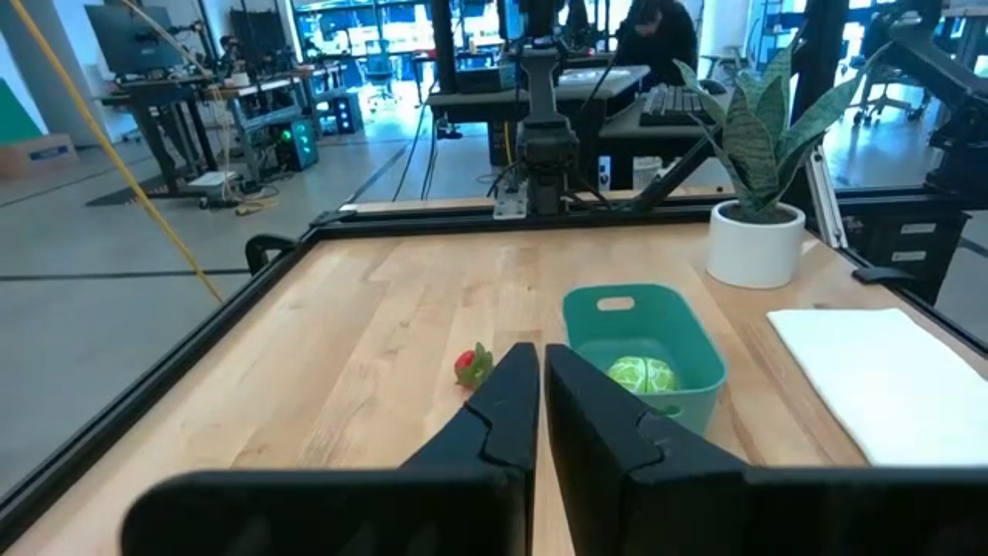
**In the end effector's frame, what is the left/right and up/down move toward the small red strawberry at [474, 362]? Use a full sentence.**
The sideways and vertical offset from the gripper's axis to the small red strawberry at [474, 362] is 3.1 centimetres to the left and 15.3 centimetres down.

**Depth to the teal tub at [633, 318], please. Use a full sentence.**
Looking through the camera, the teal tub is about 46.5 centimetres away.

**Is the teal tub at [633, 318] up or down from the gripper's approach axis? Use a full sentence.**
To aim directly at the teal tub at [633, 318], the end effector must shift, in its own frame, down.

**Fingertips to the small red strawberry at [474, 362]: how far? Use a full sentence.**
The separation between the fingertips and the small red strawberry at [474, 362] measures 32.1 centimetres.

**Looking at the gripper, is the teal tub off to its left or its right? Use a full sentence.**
Horizontally, the teal tub is offset from the gripper to the right.

